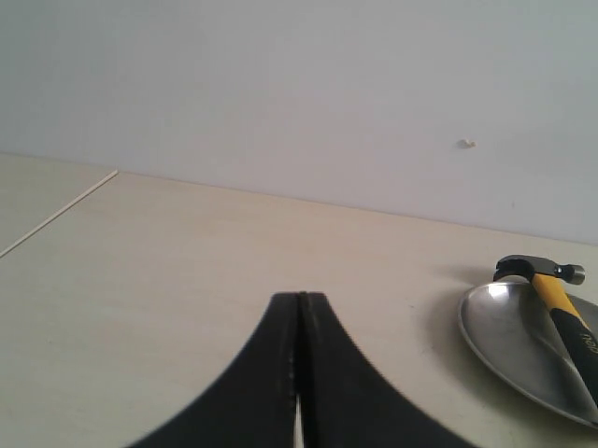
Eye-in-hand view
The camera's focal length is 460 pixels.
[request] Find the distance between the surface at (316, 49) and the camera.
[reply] 59.7 cm
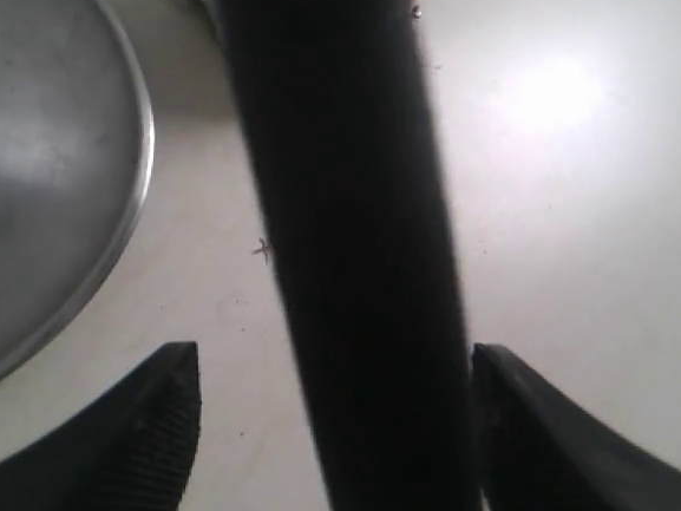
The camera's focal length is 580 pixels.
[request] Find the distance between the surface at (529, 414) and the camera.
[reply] 9.1 cm
